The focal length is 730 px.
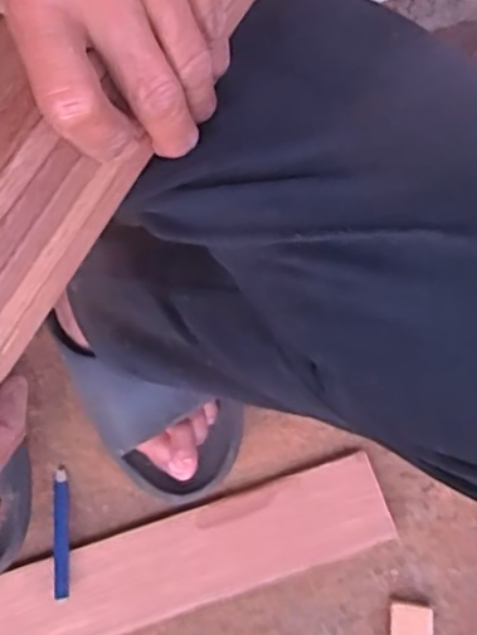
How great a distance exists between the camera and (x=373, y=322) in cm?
24.0

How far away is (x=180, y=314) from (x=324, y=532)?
0.275 metres

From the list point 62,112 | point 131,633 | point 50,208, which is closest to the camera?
point 62,112

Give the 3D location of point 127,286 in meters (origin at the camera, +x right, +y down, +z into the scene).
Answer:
(-0.065, -0.019, 0.423)

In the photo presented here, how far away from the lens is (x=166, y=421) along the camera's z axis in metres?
0.557

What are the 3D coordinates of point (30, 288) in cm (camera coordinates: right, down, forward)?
(-7.5, -1.1, 25.6)

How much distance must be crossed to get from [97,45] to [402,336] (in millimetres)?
134

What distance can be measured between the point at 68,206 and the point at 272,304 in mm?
84

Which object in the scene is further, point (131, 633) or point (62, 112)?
point (131, 633)

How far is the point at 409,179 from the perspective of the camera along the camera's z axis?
0.766ft

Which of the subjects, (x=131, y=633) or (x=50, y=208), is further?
(x=131, y=633)

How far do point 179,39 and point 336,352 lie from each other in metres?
0.119

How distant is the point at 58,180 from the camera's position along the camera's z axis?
0.803 feet

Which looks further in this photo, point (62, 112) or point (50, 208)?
point (50, 208)

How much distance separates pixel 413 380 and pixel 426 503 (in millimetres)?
408

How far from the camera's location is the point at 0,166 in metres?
0.226

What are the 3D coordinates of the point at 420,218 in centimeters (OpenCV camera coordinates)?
(5.3, -3.1, 22.5)

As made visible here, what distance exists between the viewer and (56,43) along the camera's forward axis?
213 mm

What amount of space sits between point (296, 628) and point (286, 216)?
444 millimetres

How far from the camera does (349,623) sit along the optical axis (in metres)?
0.609

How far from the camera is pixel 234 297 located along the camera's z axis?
333 millimetres

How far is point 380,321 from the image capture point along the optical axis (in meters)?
0.237

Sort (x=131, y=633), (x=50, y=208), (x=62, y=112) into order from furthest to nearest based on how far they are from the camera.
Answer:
1. (x=131, y=633)
2. (x=50, y=208)
3. (x=62, y=112)
